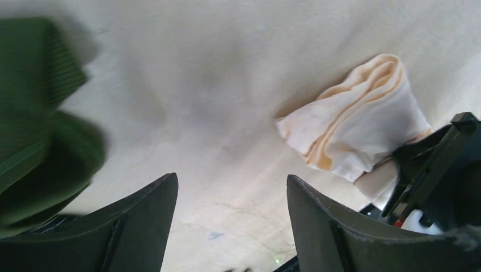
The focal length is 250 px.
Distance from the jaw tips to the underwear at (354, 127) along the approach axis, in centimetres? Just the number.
7.3
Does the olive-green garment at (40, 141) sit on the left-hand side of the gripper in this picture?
Yes.
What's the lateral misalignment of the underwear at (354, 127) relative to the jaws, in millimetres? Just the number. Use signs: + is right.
108
